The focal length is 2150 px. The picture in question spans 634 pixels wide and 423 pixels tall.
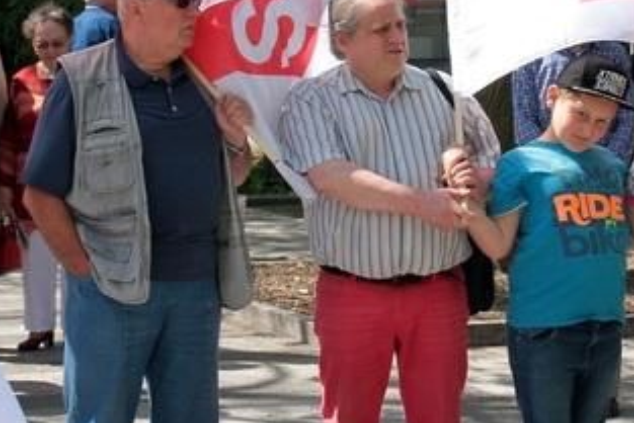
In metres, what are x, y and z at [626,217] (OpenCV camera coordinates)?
(0.93, 0.02, 6.41)

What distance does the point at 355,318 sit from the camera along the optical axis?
630cm

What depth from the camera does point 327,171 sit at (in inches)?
244

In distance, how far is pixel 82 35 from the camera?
9.49 m

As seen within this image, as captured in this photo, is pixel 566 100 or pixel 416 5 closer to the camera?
pixel 566 100

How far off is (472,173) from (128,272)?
1.03m

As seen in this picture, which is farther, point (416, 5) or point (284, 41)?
point (416, 5)

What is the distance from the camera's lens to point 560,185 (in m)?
6.20

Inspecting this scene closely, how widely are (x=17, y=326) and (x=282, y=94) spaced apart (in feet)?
18.9

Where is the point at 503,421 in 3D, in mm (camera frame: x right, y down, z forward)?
(809, 914, 9339)

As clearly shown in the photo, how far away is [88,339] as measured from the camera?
6120 millimetres

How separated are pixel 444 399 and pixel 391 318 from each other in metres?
0.30

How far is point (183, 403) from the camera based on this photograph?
6293mm

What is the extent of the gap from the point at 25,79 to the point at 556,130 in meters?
4.88

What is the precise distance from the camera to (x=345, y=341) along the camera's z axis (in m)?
6.31

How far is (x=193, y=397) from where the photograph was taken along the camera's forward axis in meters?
6.30

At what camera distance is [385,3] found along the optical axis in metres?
6.29

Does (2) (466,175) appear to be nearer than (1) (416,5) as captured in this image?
Yes

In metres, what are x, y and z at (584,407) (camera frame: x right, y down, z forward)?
(0.79, 0.58, 6.35)

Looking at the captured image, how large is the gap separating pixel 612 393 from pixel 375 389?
719 mm

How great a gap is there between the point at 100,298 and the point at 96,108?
0.54 meters
